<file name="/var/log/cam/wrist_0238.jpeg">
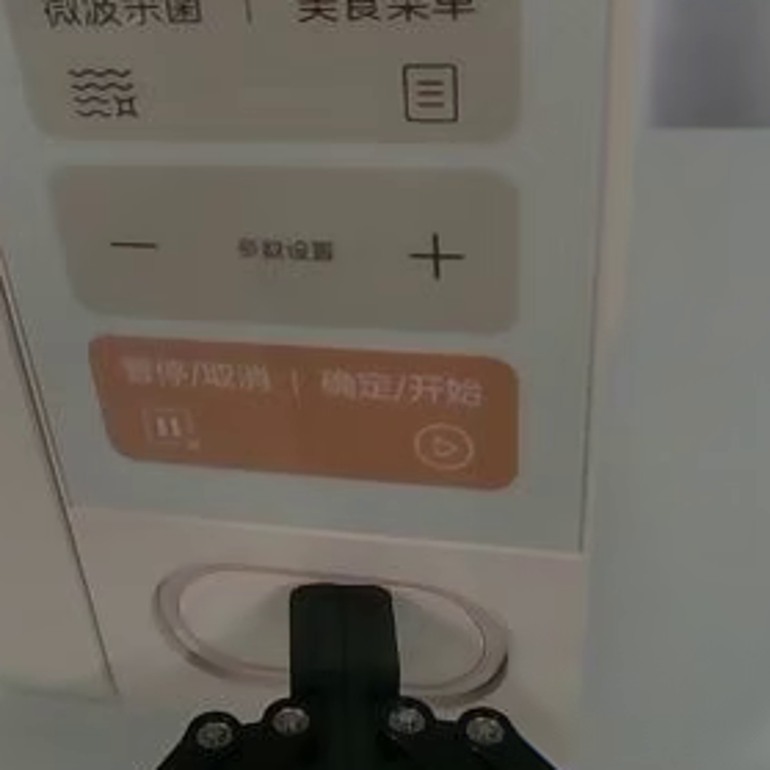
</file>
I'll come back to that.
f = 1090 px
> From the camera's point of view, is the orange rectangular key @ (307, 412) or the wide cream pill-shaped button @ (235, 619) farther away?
The wide cream pill-shaped button.
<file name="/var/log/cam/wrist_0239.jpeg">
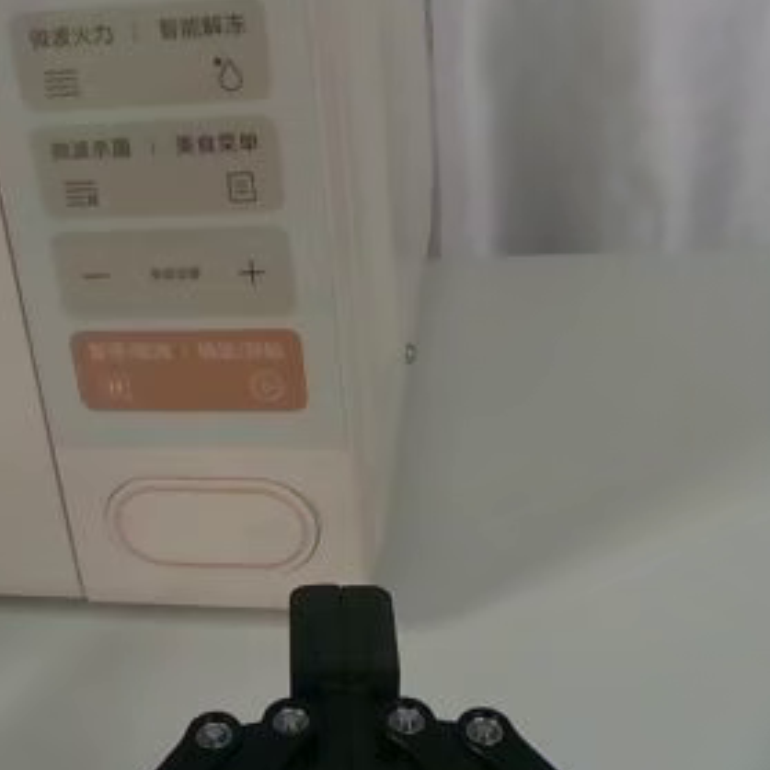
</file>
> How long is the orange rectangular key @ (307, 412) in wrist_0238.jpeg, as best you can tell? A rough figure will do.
~0.06 m.
